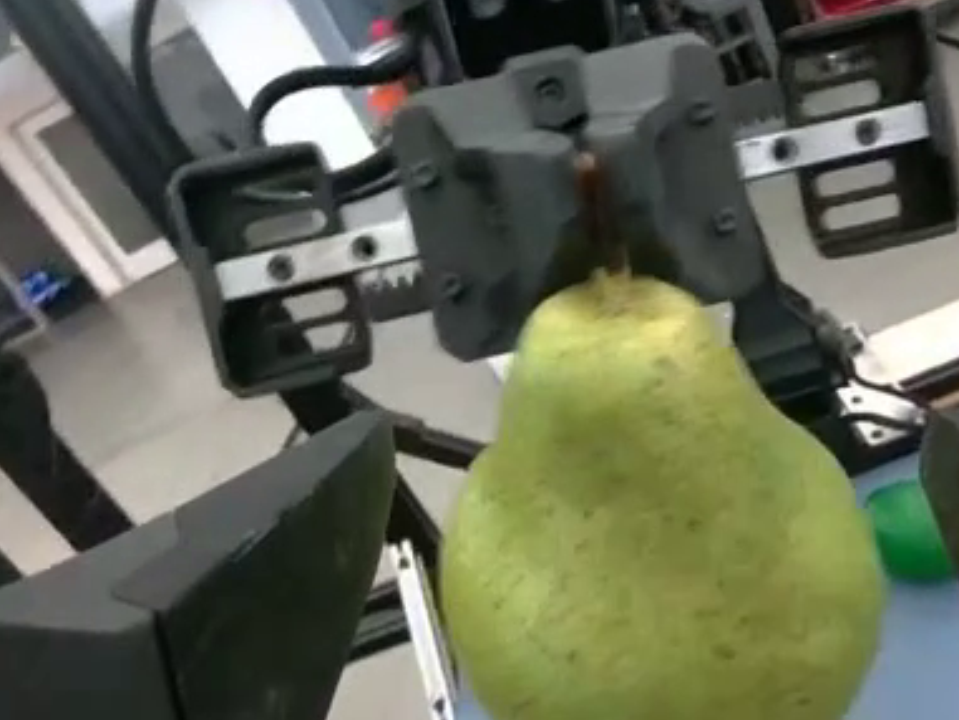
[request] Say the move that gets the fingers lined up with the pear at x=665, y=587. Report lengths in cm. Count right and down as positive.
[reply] (0.3, 2.9)
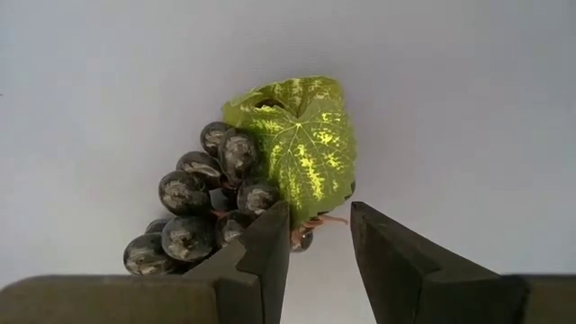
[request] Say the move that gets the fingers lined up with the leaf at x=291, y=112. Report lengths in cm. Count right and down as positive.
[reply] (-1.0, -3.7)
